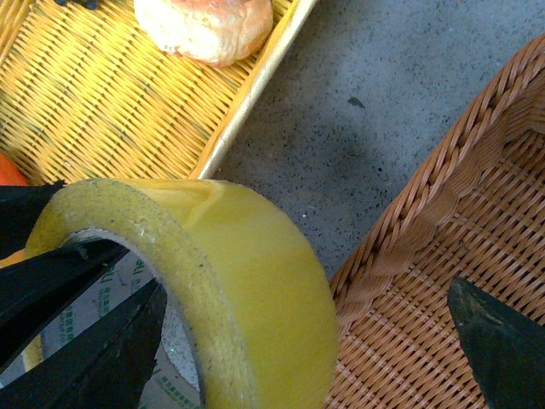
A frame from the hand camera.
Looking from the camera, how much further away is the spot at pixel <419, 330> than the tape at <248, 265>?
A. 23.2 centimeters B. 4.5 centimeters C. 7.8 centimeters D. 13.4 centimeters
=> D. 13.4 centimeters
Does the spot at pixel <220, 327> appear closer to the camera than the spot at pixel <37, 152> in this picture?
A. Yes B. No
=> A. Yes
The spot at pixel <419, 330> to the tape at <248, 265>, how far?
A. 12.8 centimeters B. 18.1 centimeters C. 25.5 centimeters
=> B. 18.1 centimeters
